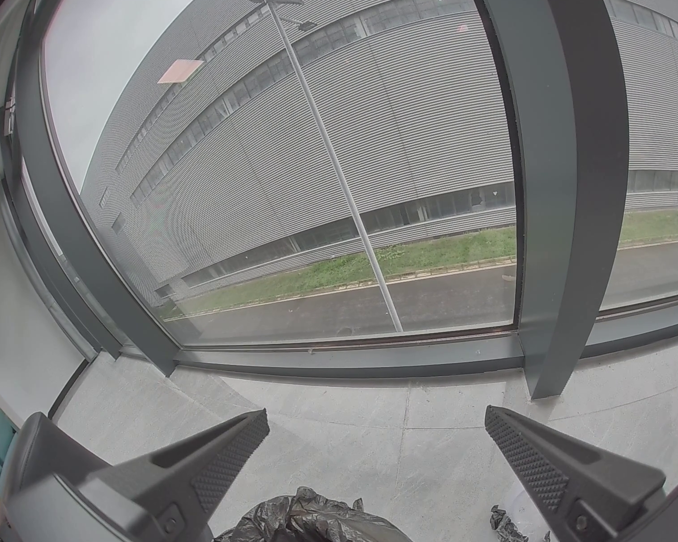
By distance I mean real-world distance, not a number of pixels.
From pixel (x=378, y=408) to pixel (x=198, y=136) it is 70.6 cm.
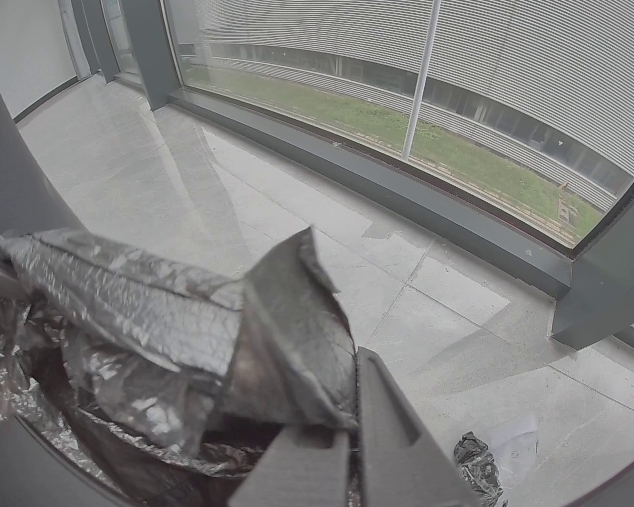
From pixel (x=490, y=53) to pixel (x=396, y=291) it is 39.0 cm.
